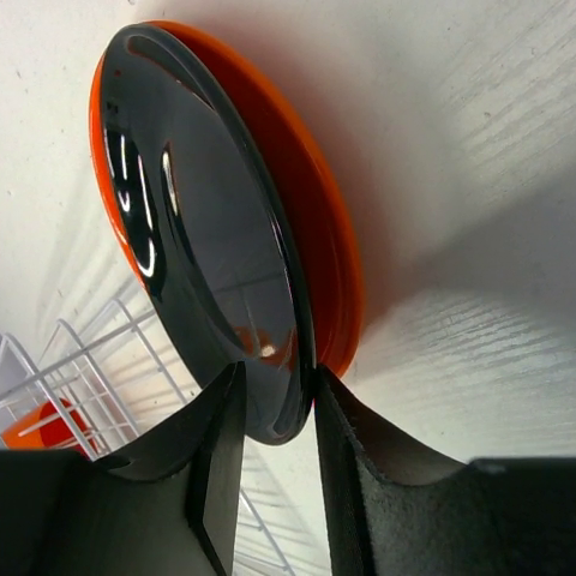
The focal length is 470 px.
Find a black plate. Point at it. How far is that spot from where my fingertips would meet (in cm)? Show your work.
Where the fingertips would meet: pixel (277, 352), depth ≈ 14.9 cm
Black plate: pixel (196, 197), depth ≈ 17.3 cm
Forward = object depth - fingertip depth = 17.3 - 14.9 = 2.4 cm
Right of the fingertips ≈ -3.0 cm
Down from the fingertips ≈ -5.4 cm
Distance = √(forward² + right² + down²) = √(2.4² + (-3.0)² + (-5.4)²) = 6.6 cm
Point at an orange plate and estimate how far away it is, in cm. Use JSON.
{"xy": [309, 191], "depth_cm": 13.3}
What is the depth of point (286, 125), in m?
0.13
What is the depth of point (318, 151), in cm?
13.1
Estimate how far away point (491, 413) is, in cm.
14.6
